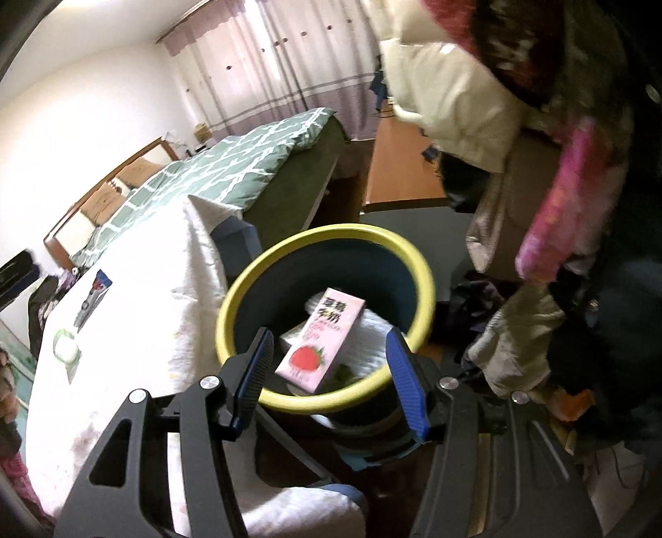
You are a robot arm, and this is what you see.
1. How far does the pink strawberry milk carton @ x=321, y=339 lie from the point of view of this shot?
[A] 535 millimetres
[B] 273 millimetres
[B] 273 millimetres
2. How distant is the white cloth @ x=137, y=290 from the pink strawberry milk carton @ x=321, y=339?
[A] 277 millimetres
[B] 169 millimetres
[A] 277 millimetres
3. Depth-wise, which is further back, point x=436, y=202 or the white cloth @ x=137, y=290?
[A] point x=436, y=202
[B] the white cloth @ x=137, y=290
[A] point x=436, y=202
